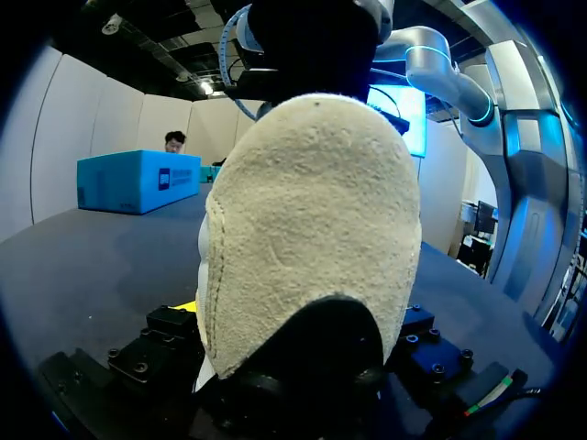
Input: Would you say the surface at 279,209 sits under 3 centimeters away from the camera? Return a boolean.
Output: False
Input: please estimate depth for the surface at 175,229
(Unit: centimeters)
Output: Around 28.2 centimeters.
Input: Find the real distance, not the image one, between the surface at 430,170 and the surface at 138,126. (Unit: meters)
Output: Somewhere around 3.766 meters.
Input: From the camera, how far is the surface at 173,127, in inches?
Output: It's 83.4 inches away.
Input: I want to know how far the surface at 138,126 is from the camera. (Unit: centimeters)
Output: I'd say 163.0 centimeters.
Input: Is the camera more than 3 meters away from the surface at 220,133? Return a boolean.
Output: False
